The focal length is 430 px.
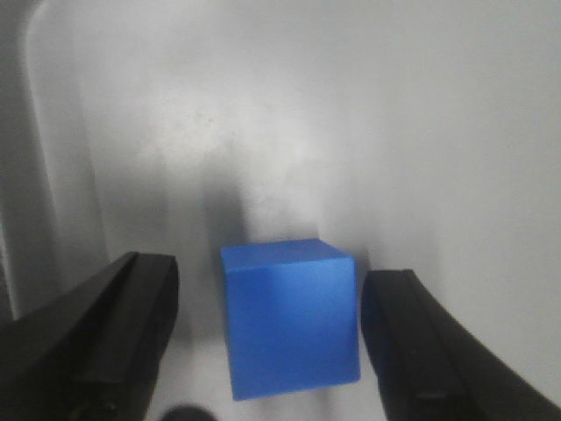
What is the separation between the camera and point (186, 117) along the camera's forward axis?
14.0cm

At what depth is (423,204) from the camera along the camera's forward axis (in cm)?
16.0

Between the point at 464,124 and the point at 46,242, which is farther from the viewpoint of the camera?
the point at 464,124

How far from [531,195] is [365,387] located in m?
0.10

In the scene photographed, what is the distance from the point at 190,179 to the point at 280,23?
0.06 metres

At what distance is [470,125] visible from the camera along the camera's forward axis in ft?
0.53

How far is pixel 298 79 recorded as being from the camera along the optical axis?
147 mm

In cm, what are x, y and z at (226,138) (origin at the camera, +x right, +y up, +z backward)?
(-1.5, 1.8, -14.3)

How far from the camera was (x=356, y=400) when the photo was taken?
0.16 meters

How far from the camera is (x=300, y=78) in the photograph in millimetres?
147

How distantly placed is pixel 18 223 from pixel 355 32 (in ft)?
0.41

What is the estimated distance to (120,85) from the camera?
0.14 metres

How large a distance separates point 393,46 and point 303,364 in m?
0.11

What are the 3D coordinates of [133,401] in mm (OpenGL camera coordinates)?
(-25, -39, -82)

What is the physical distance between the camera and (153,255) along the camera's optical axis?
0.12 meters

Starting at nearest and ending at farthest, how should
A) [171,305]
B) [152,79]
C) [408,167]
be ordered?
[171,305], [152,79], [408,167]

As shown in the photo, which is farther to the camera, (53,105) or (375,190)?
(375,190)

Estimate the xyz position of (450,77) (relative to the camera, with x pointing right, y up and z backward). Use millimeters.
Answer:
(66, 42, -159)

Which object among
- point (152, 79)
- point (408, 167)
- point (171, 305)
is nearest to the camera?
point (171, 305)

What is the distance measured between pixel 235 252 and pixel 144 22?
0.252 feet

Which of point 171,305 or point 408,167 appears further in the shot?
point 408,167

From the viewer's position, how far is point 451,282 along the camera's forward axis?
0.541 ft

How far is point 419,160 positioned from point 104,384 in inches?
4.97
